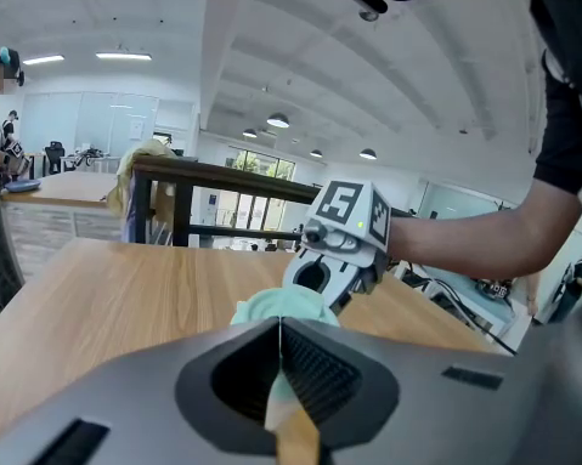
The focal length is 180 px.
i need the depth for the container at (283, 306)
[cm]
14.7 centimeters.
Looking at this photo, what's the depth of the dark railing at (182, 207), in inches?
22.7 inches.
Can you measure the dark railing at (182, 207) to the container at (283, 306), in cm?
58.8 centimeters.
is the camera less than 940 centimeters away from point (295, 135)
Yes.
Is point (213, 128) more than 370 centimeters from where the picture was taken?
Yes.
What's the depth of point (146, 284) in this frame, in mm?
325 millimeters.
